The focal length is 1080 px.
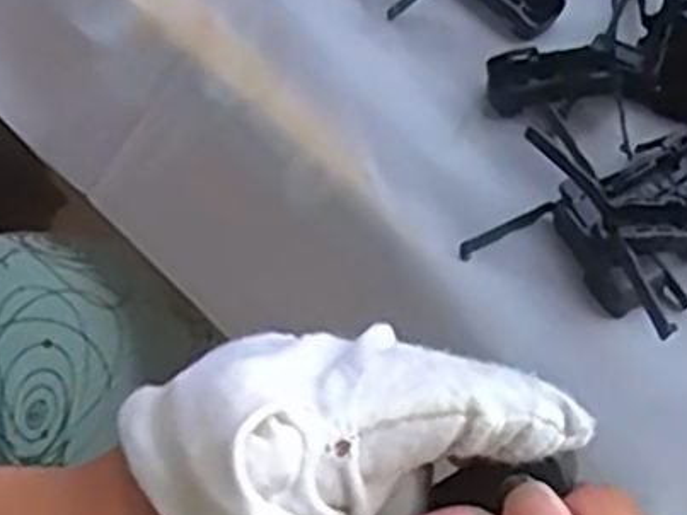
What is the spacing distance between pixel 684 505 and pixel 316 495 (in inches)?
5.70

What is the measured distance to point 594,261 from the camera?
1.142ft

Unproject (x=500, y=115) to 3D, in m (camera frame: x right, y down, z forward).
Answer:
(0.058, -0.052, 0.392)

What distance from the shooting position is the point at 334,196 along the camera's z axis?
0.378 metres

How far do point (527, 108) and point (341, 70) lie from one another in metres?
0.073

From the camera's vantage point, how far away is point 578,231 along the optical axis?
357 millimetres

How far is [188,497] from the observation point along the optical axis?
0.689 ft

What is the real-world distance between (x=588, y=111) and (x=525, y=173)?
3.7 cm

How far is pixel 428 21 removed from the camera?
425mm

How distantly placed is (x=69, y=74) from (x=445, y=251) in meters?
0.182

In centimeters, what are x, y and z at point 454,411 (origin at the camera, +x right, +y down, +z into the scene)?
(2.4, 3.2, 22.5)

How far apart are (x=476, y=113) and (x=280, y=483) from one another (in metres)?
0.225

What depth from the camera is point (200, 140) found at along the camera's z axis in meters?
0.411

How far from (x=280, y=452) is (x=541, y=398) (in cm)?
6.6

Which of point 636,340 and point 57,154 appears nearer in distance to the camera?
point 636,340

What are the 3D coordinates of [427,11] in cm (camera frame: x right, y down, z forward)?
(3.4, -9.7, 42.6)

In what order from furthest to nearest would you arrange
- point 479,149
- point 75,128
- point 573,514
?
1. point 75,128
2. point 479,149
3. point 573,514

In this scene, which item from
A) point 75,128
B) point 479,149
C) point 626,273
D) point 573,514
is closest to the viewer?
point 573,514

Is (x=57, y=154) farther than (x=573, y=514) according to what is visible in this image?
Yes

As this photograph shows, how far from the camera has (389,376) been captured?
0.229m

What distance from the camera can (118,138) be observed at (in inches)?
17.38

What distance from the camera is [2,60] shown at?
0.464m
